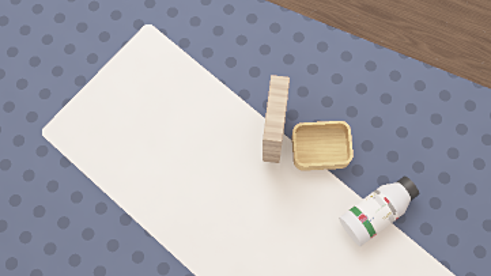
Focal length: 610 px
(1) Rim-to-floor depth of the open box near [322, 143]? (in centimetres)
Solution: 3 cm
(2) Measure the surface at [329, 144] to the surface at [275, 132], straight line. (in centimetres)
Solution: 14 cm
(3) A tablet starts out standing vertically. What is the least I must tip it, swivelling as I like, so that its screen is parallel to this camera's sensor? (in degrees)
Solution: 76°
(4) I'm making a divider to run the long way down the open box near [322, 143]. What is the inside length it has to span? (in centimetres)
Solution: 7 cm
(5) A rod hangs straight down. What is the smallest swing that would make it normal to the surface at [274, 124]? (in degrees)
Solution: 0°
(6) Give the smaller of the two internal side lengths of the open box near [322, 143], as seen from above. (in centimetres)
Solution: 5 cm
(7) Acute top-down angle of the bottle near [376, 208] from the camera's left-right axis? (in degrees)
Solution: 35°
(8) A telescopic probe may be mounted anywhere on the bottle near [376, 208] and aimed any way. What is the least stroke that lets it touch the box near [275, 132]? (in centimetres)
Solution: 10 cm
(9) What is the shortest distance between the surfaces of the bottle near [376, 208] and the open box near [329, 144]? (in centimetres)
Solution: 5 cm
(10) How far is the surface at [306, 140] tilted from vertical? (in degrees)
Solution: 90°
